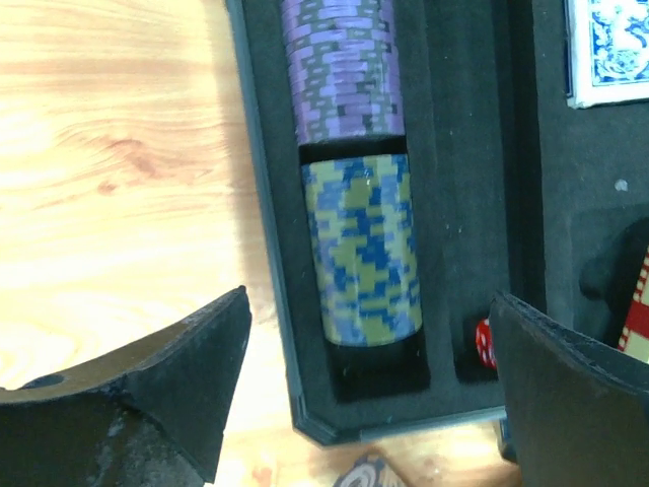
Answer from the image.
farther object (the spot at x=544, y=190 | the spot at x=72, y=262): the spot at x=72, y=262
viewer distance to the spot at x=211, y=188: 22 cm
3D dist the spot at x=244, y=144 to the spot at x=211, y=188: 3 cm
the spot at x=244, y=144 depth from viewpoint: 21 cm
